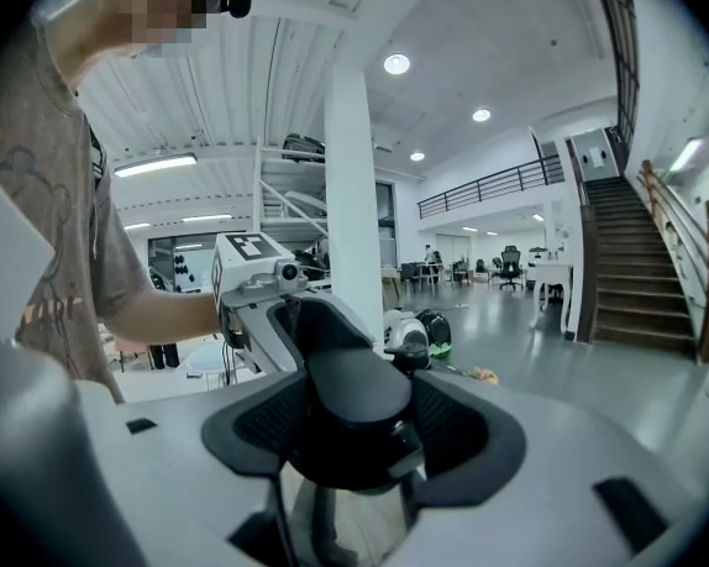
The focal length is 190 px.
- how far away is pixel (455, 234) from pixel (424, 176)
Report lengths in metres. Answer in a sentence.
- The distance separating pixel (424, 176) and pixel (455, 234) is roughly 2.82 m.
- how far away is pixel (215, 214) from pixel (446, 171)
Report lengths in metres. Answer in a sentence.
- The distance separating pixel (446, 171) and pixel (215, 214) is roughly 7.72 m.
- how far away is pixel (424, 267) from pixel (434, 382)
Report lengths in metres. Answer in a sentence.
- The distance separating pixel (434, 382) and pixel (424, 267) is roughly 5.55 m.
